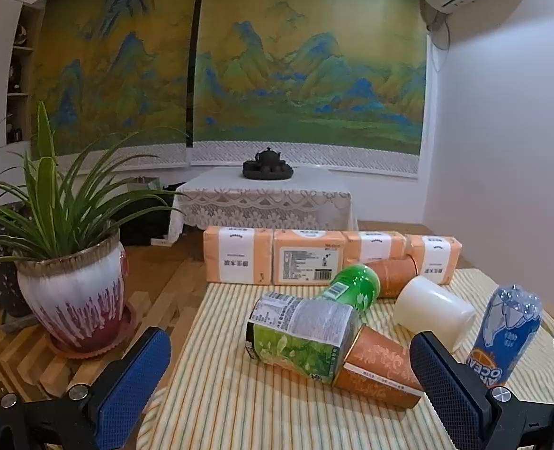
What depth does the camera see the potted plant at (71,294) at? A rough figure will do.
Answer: 25 cm
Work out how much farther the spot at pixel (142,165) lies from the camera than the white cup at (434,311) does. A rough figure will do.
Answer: 147 cm
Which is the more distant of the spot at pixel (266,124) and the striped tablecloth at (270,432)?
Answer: the spot at pixel (266,124)
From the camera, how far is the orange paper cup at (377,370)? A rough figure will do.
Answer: 23 cm
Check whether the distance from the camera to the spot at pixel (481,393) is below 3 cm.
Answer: no
